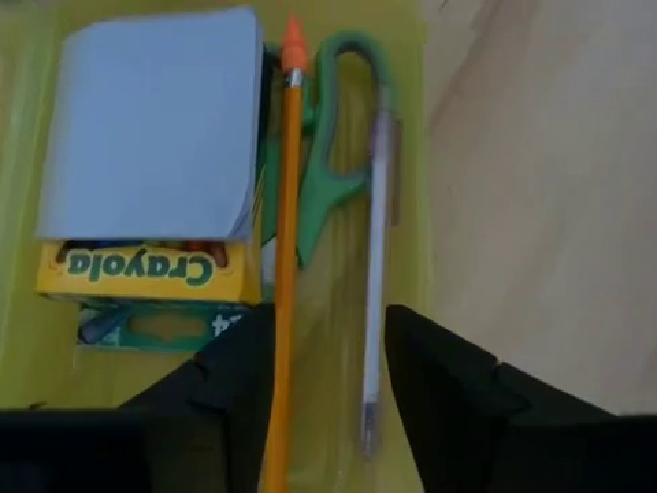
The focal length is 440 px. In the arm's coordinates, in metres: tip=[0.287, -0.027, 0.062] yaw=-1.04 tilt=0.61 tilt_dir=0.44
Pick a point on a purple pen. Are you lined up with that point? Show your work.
Purple pen: pixel (375, 260)
Spot straight below the gripper: (308, 344)
Offset right in the picture ≈ 0.025 m
Offset up in the picture ≈ 0.033 m
Picture right, in the arm's axes = (cos(yaw), sin(yaw)) = (cos(-1.04), sin(-1.04)) = (0.506, -0.862)
Picture up, in the arm's axes = (-sin(yaw), cos(yaw)) = (0.862, 0.506)
Move = offset right * picture right + offset up * picture up = 0.025 * (0.506, -0.862) + 0.033 * (0.862, 0.506) = (0.041, -0.005) m
Target = tip + move = (0.287, -0.027) + (0.041, -0.005) = (0.328, -0.032) m
Distance to move = sqrt(0.041^2 + (-0.005)^2) = 0.041 m
Lined up (within 0.02 m)? 0.041 >= 0.02, so no
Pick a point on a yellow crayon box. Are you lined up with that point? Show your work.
Yellow crayon box: pixel (147, 271)
Spot straight below the gripper: (308, 344)
Offset right in the picture ≈ -0.059 m
Offset up in the picture ≈ 0.023 m
Picture right, in the arm's axes = (cos(yaw), sin(yaw)) = (cos(-1.04), sin(-1.04)) = (0.506, -0.862)
Picture up, in the arm's axes = (-sin(yaw), cos(yaw)) = (0.862, 0.506)
Move = offset right * picture right + offset up * picture up = -0.059 * (0.506, -0.862) + 0.023 * (0.862, 0.506) = (-0.010, 0.062) m
Target = tip + move = (0.287, -0.027) + (-0.010, 0.062) = (0.277, 0.035) m
Distance to move = sqrt((-0.010)^2 + 0.062^2) = 0.063 m
Lined up (within 0.02 m)? 0.063 >= 0.02, so no
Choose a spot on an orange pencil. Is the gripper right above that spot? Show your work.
Orange pencil: pixel (285, 218)
Spot straight below the gripper: (308, 344)
Offset right in the picture ≈ -0.012 m
Offset up in the picture ≈ 0.047 m
Picture right, in the arm's axes = (cos(yaw), sin(yaw)) = (cos(-1.04), sin(-1.04)) = (0.506, -0.862)
Picture up, in the arm's axes = (-sin(yaw), cos(yaw)) = (0.862, 0.506)
Move = offset right * picture right + offset up * picture up = -0.012 * (0.506, -0.862) + 0.047 * (0.862, 0.506) = (0.034, 0.034) m
Target = tip + move = (0.287, -0.027) + (0.034, 0.034) = (0.321, 0.007) m
Distance to move = sqrt(0.034^2 + 0.034^2) = 0.048 m
Lined up (within 0.02 m)? 0.048 >= 0.02, so no
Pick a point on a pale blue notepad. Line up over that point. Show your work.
Pale blue notepad: pixel (152, 123)
Spot straight below the gripper: (308, 344)
Offset right in the picture ≈ -0.060 m
Offset up in the picture ≈ 0.074 m
Picture right, in the arm's axes = (cos(yaw), sin(yaw)) = (cos(-1.04), sin(-1.04)) = (0.506, -0.862)
Picture up, in the arm's axes = (-sin(yaw), cos(yaw)) = (0.862, 0.506)
Move = offset right * picture right + offset up * picture up = -0.060 * (0.506, -0.862) + 0.074 * (0.862, 0.506) = (0.033, 0.089) m
Target = tip + move = (0.287, -0.027) + (0.033, 0.089) = (0.320, 0.062) m
Distance to move = sqrt(0.033^2 + 0.089^2) = 0.095 m
Lined up before the move (within 0.02 m)? 0.095 >= 0.02, so no
